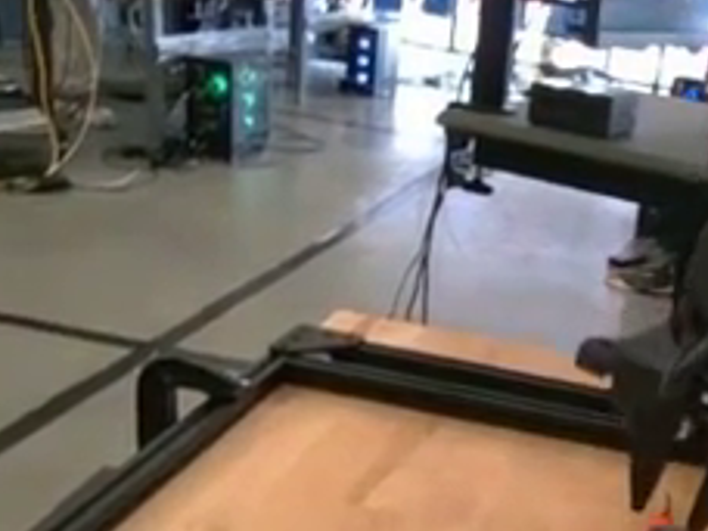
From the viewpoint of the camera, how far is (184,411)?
807 mm

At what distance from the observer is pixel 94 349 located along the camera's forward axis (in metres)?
3.114

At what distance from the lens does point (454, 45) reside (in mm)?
6009

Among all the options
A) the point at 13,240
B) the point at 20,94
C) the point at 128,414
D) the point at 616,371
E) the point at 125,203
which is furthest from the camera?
the point at 20,94

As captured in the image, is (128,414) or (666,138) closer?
(666,138)

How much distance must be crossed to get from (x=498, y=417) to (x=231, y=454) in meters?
0.207

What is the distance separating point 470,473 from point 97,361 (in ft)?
7.983

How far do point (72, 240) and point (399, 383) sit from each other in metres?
3.367

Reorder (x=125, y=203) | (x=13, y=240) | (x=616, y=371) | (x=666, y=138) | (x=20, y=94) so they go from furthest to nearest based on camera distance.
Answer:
(x=20, y=94) > (x=125, y=203) > (x=13, y=240) > (x=666, y=138) > (x=616, y=371)

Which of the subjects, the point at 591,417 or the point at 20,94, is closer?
the point at 591,417

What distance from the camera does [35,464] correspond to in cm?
246.9

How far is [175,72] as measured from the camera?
5.416m

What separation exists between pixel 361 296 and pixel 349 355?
9.127ft

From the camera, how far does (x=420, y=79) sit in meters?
6.139

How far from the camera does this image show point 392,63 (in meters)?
6.173

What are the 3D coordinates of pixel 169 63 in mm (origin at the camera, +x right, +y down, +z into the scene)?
(-845, -958, 5378)

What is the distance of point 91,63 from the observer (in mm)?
5098

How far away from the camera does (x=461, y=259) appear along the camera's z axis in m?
4.126

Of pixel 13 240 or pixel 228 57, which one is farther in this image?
pixel 228 57

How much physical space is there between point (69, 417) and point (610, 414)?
2116 mm

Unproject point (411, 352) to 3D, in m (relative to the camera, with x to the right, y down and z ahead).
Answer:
(0.051, 0.076, 0.890)

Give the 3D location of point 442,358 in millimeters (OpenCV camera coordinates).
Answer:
(77, 80, 877)

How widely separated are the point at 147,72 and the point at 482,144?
417.1cm
